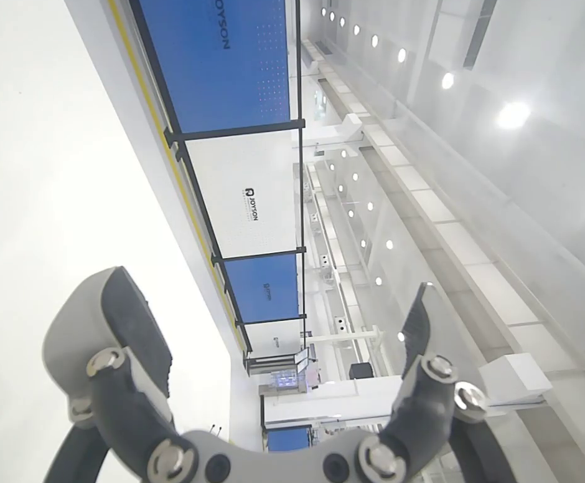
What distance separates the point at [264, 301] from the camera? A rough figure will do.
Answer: The point at [264, 301] is at a depth of 101 in.
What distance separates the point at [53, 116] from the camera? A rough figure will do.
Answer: The point at [53, 116] is at a depth of 10 in.
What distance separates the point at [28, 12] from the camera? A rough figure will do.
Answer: The point at [28, 12] is at a depth of 9 in.
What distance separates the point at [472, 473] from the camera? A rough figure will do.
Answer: The point at [472, 473] is at a depth of 3 in.
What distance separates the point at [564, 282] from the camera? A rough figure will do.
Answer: The point at [564, 282] is at a depth of 119 in.
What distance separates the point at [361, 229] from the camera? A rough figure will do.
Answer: The point at [361, 229] is at a depth of 239 in.
